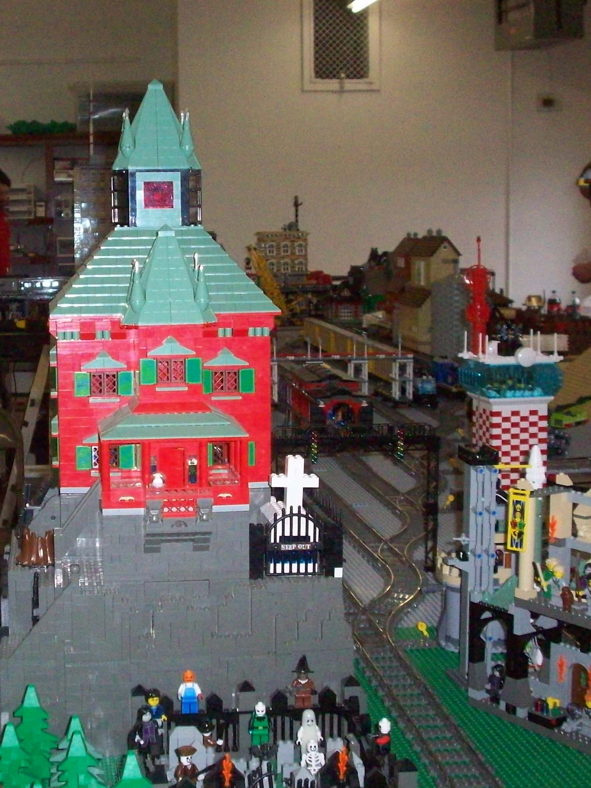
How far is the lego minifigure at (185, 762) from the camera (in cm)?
127.3
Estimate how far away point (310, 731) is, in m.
1.32
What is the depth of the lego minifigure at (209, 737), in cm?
132.0
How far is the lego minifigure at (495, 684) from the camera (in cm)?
149.8
